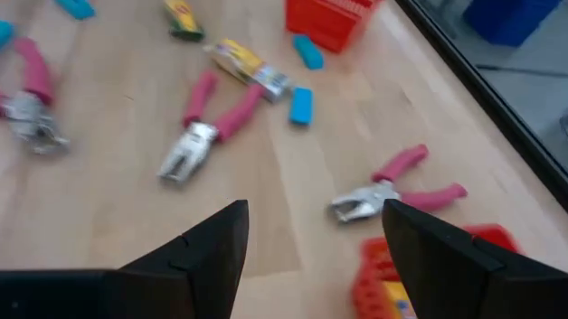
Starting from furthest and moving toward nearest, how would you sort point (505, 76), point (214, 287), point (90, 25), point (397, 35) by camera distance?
point (505, 76) → point (397, 35) → point (90, 25) → point (214, 287)

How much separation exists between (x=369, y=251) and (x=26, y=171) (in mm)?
243

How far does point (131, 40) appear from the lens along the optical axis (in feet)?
1.07

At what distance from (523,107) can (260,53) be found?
2318 millimetres

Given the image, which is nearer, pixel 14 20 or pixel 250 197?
pixel 250 197

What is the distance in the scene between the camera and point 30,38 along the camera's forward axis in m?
0.30

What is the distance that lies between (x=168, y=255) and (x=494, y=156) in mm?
376

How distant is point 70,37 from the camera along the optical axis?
30.9 cm

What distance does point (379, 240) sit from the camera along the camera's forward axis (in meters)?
0.17

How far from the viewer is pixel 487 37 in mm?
2557

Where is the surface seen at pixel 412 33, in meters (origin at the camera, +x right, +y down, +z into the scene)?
(0.216, -0.210, 0.487)

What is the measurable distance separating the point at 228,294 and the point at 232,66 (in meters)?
0.27

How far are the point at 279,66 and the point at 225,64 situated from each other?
6.8cm

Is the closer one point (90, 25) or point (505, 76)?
point (90, 25)

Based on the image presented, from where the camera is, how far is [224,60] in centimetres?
31.5

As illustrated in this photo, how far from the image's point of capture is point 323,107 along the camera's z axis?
32.2 cm

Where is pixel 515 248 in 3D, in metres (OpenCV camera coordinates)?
(0.148, 0.057, 0.185)

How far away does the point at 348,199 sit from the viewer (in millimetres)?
237

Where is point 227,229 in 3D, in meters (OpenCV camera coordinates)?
(-0.015, 0.019, 0.080)

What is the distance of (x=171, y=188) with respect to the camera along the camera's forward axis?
0.743 ft

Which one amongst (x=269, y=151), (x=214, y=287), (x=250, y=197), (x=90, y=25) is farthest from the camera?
(x=90, y=25)

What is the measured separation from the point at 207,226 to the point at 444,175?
28.2cm

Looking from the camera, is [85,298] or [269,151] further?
[269,151]
